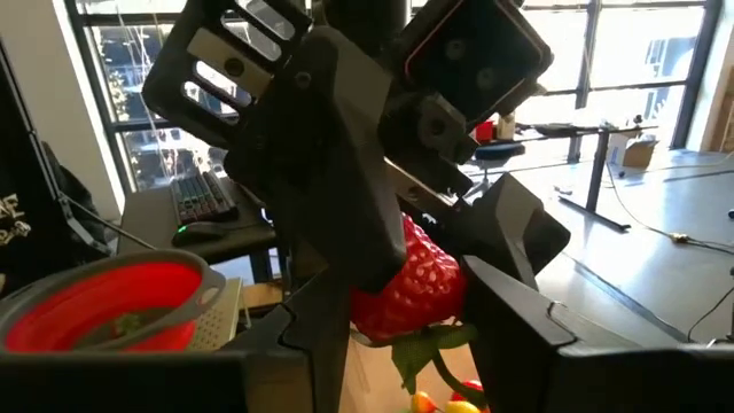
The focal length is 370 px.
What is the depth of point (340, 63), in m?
0.103
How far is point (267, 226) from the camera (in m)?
0.957
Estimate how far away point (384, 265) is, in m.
0.072
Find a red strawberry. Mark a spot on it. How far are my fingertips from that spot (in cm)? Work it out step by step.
Where the fingertips would meet: at (410, 269), depth ≈ 10.9 cm
Red strawberry: at (419, 299), depth ≈ 9.0 cm
Forward = object depth - fingertip depth = 9.0 - 10.9 = -1.9 cm
Right of the fingertips ≈ 0.0 cm
Down from the fingertips ≈ 0.4 cm
Distance = √(forward² + right² + down²) = √((-1.9)² + 0.0² + 0.4²) = 1.9 cm
